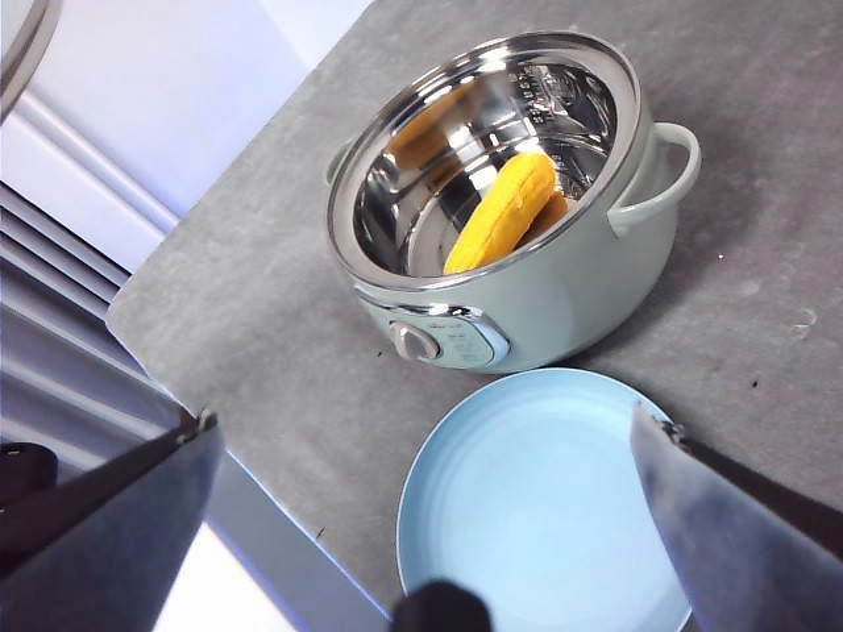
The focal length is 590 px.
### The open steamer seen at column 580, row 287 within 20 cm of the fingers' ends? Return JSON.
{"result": false}

